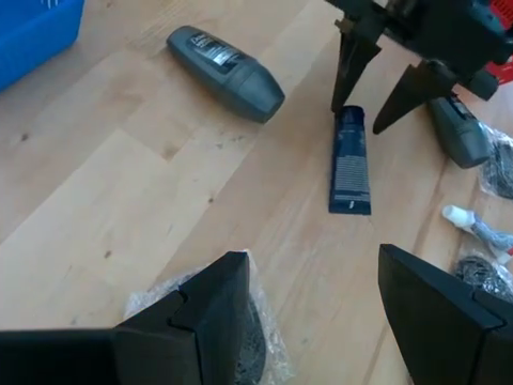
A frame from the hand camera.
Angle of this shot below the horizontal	65°
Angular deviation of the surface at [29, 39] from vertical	10°
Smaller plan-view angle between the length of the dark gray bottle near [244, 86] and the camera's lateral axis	38°
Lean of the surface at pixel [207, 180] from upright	90°
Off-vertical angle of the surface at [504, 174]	85°
